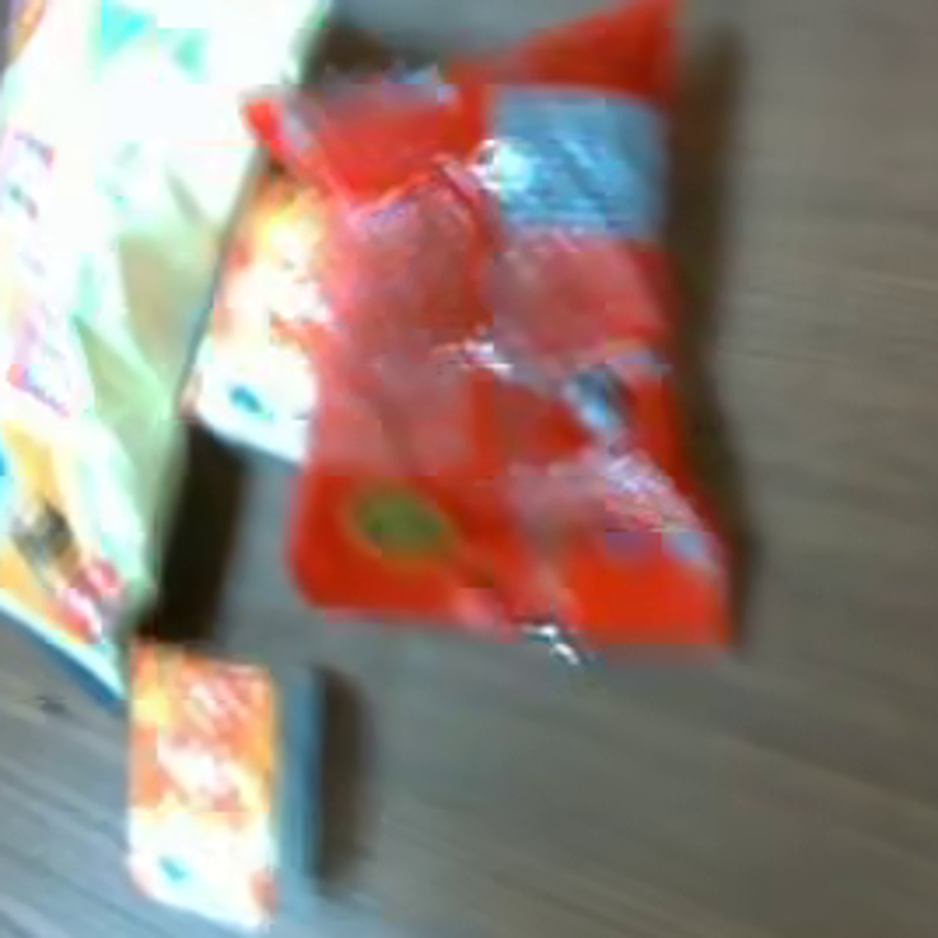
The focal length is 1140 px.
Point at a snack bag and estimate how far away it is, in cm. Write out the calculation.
Pixel: (498, 516)
Edges: (465, 60), (515, 632)
Apparent size = sqrt((515 - 465)**2 + (632 - 60)**2) = 574 px
Physical size ~ 13.8 cm
Depth = focal length * physical size / apparent size = 1140 * 13.8 / 574 = 27.4 cm
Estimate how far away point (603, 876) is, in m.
0.305
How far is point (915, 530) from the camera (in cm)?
27.3
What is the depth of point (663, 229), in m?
0.296
